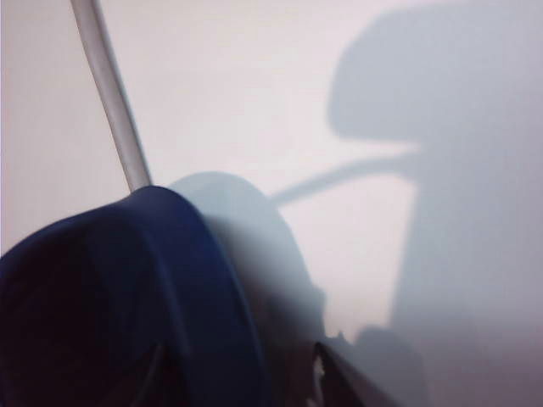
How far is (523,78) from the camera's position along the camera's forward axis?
0.247 feet

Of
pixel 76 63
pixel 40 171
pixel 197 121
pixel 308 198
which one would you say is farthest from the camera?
pixel 40 171

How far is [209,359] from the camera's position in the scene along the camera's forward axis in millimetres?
86

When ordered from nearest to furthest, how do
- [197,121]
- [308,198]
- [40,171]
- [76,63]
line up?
[308,198], [197,121], [76,63], [40,171]

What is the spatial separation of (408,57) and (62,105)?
0.513 feet

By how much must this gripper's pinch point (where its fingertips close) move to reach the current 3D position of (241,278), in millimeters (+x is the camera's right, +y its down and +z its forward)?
(-2, -14, 24)

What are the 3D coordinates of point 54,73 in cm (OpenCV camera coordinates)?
(-10.3, -6.0, 18.0)

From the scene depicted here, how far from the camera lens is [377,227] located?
0.093 metres

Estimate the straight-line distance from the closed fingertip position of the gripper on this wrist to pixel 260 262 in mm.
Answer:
27

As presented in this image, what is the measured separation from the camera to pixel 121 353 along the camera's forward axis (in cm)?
13.3

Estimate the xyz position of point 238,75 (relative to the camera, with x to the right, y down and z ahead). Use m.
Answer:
(-0.011, -0.038, 0.117)

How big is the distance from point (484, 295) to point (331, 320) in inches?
1.47

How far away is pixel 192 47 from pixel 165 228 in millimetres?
65

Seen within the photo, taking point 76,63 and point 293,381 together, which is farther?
point 76,63

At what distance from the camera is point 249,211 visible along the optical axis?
11.6 centimetres

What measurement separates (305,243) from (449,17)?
62mm

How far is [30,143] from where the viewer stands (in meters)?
0.197

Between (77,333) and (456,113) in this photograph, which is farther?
(77,333)

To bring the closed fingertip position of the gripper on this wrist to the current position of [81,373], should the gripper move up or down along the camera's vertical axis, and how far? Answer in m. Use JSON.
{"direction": "down", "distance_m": 0.021}

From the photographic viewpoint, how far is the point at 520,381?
0.078m

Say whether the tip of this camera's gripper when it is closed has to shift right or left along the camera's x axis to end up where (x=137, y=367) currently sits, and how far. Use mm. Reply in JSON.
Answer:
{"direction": "left", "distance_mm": 21}

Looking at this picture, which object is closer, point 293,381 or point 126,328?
point 293,381

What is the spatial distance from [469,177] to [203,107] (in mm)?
82

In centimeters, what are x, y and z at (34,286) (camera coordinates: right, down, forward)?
(-7.7, 2.7, 12.3)

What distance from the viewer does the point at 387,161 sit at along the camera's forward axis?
0.091m

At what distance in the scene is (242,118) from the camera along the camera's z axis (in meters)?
0.116

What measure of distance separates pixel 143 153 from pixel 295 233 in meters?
0.071
